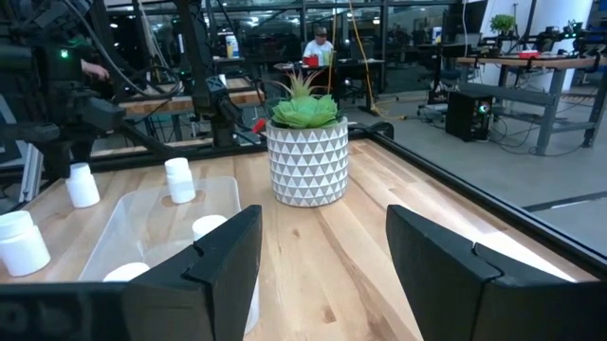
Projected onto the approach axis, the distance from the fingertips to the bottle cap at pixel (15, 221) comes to 9in.
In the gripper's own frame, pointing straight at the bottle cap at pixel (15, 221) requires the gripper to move down.
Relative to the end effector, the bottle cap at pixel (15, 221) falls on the left.
